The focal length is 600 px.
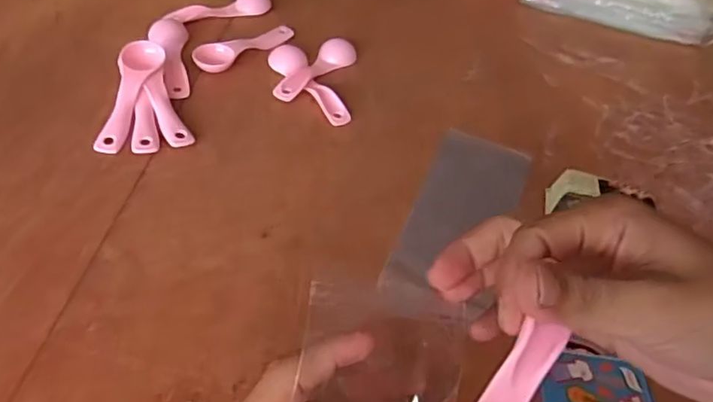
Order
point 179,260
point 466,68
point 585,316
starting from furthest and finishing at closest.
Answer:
1. point 466,68
2. point 179,260
3. point 585,316

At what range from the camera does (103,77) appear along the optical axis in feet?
1.615

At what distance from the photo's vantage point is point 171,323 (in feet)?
1.137

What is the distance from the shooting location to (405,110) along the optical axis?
525mm

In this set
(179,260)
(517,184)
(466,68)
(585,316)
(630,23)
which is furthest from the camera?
(630,23)

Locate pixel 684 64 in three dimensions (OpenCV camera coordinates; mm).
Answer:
(350, -149, 650)

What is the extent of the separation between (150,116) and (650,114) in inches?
17.83

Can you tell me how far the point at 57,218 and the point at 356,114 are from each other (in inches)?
9.76

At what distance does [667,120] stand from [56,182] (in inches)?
20.58

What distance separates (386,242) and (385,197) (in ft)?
0.149

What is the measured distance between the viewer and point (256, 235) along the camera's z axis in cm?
40.1

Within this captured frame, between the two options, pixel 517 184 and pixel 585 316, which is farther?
pixel 517 184

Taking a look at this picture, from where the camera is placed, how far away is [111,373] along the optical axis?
1.056 feet

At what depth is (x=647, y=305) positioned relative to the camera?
0.726 ft

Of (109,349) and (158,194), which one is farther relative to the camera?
(158,194)

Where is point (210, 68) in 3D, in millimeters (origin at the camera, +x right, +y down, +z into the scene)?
(-131, -118, 517)

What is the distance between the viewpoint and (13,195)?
0.393 m

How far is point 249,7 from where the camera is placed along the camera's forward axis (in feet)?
2.006

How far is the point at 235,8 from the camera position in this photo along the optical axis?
0.608 metres

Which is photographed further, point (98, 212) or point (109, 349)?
point (98, 212)

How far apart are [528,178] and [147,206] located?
0.288 m

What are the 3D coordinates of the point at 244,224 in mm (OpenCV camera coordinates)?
(-77, 15, 405)

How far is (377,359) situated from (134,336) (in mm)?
162
